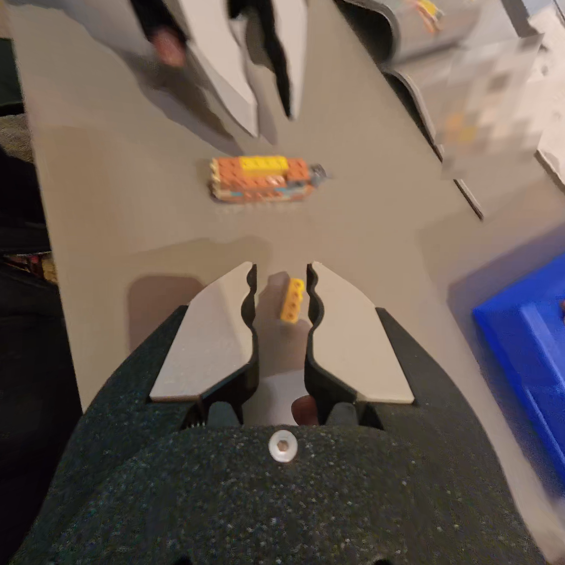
| point (132, 28) distance from viewpoint (mm) | 196 |
| point (70, 384) distance from viewpoint (mm) | 147 |
| point (470, 493) distance from viewpoint (mm) | 47 |
| point (511, 222) distance from viewpoint (mm) | 253 |
